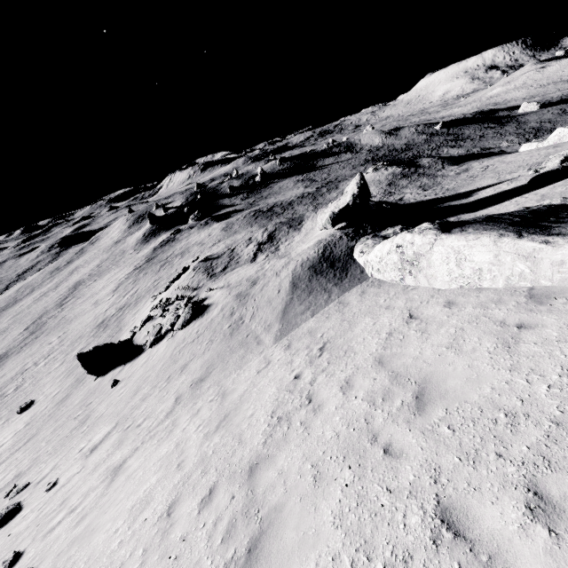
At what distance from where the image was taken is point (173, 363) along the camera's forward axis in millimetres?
15375

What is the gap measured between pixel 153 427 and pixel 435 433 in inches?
405

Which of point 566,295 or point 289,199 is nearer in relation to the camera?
point 566,295

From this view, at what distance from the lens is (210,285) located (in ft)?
73.6

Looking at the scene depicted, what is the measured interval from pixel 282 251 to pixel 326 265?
923 cm

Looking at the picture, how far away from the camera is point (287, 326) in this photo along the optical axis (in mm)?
13102

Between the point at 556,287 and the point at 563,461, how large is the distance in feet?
16.6

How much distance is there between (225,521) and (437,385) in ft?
16.6

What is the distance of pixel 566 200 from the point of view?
476 inches

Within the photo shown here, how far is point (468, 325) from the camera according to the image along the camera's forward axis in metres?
7.25

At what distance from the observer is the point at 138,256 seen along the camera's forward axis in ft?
198

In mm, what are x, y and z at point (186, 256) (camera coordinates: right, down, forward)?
(-15152, -4221, 44281)

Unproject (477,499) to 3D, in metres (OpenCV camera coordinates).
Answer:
(2.59, 2.88, 3.80)

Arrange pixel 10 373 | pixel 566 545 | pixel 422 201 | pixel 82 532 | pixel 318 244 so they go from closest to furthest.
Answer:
pixel 566 545
pixel 82 532
pixel 318 244
pixel 422 201
pixel 10 373

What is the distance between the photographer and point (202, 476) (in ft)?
23.4

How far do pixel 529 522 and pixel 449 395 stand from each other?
7.64 ft

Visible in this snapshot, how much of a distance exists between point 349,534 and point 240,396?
20.3 ft

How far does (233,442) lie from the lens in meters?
7.73

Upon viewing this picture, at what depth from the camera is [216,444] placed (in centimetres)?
806

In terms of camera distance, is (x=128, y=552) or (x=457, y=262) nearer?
(x=128, y=552)

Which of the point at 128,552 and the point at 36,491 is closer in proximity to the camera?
the point at 128,552

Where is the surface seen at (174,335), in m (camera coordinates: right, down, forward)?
(-7.12, 3.37, 18.45)

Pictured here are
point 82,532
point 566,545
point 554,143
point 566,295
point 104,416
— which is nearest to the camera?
point 566,545
